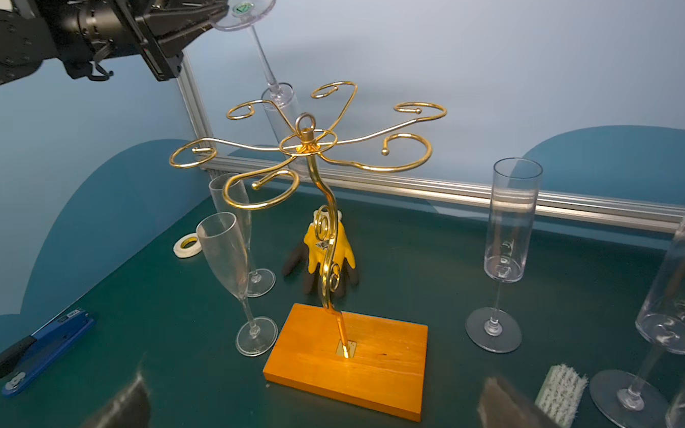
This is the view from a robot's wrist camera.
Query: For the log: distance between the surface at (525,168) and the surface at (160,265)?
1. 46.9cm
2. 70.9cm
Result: 2.
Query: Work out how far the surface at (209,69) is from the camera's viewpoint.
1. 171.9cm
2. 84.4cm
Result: 2.
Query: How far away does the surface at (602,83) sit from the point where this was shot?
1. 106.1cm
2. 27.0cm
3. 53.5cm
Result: 3.
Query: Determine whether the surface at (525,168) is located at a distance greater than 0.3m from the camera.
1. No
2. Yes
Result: 2.
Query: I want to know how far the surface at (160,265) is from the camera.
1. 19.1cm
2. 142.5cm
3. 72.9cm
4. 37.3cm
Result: 3.
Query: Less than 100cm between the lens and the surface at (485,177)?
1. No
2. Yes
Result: 2.
